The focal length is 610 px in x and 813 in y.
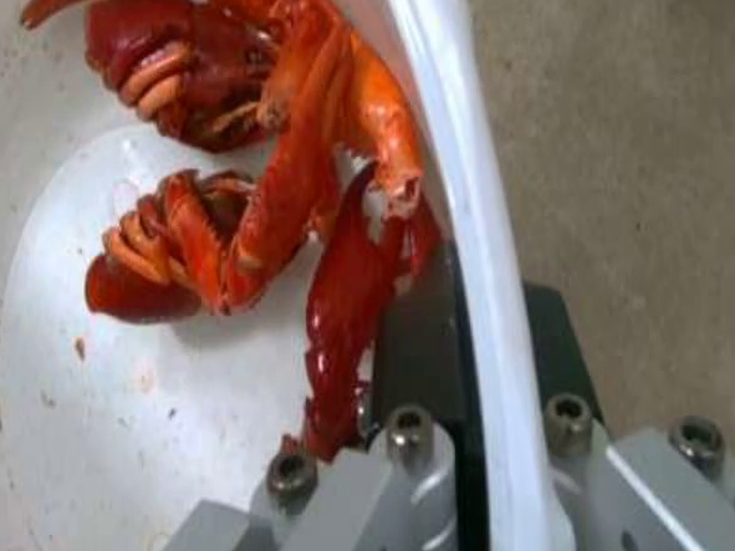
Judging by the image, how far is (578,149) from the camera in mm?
671

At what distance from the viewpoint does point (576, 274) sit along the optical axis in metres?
0.682

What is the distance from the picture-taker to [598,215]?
26.13 inches

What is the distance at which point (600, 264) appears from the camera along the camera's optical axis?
2.188ft

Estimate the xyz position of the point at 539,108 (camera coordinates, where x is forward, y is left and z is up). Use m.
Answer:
(0.693, -0.202, 0.146)

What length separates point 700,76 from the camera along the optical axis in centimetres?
59.8

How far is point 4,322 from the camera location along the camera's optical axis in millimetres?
221

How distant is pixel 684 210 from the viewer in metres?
0.615

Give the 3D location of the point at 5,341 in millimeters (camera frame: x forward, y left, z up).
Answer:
(221, 125, -17)

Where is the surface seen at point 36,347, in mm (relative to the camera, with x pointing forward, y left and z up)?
(219, 114, -18)

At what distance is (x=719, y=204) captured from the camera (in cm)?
59.7

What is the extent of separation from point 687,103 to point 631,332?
0.193 m

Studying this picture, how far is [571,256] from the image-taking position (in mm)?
684

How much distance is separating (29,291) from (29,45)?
64mm
